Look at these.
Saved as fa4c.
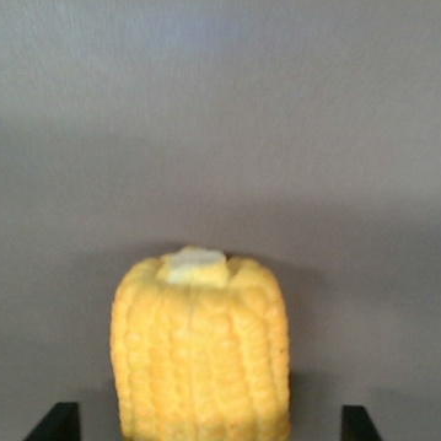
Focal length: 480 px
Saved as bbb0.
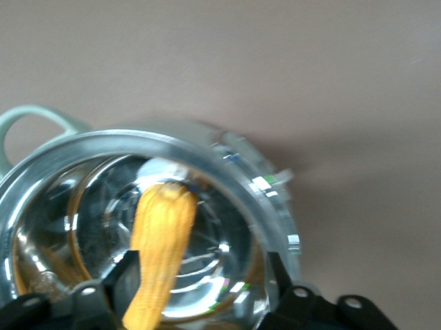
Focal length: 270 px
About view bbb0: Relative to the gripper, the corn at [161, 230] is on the left.
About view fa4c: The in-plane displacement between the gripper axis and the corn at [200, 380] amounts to 0.1 cm to the left and 3.0 cm up.
